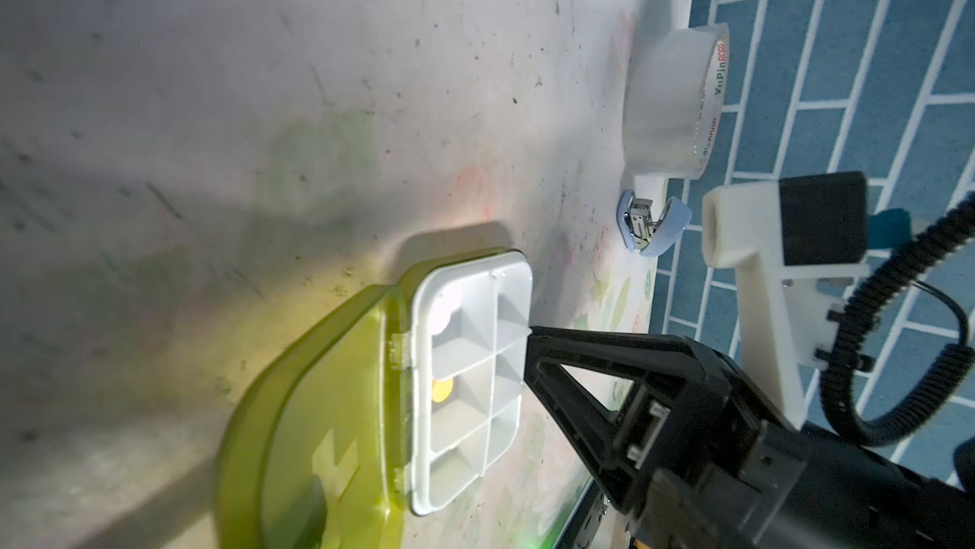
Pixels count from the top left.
Am I supposed to move up or down in my camera frame to point at the tape roll?

up

With respect to the gripper, is the tape roll located on the left or on the right?

right

